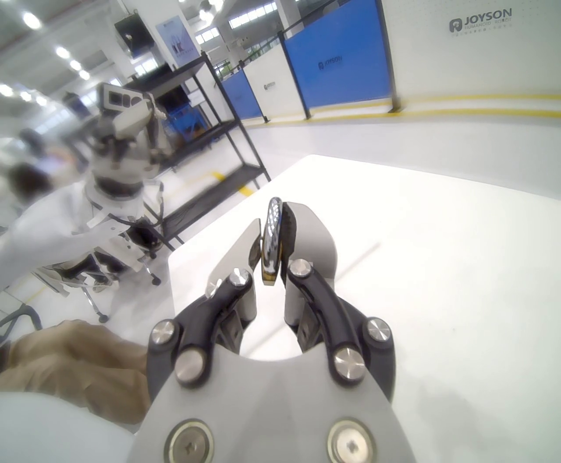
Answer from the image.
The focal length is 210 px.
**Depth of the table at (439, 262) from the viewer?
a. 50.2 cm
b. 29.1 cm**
b. 29.1 cm

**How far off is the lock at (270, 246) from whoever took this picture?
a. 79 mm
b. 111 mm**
b. 111 mm

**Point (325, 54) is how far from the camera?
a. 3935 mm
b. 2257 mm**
b. 2257 mm

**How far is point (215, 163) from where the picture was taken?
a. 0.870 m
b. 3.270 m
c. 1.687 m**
b. 3.270 m

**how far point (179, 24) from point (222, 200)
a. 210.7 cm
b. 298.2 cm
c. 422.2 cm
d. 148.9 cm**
a. 210.7 cm

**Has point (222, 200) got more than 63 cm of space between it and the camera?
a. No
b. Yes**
b. Yes

